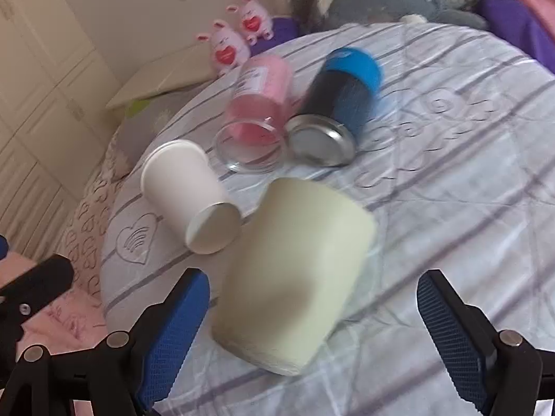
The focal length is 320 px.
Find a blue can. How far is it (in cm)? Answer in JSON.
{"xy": [324, 132], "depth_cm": 25.4}
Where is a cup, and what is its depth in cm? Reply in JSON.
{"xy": [179, 182], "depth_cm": 25.3}
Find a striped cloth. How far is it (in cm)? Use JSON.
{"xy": [482, 170], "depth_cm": 23.1}
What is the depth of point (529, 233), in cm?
18.5
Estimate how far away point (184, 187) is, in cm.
24.9
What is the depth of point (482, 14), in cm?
71.7
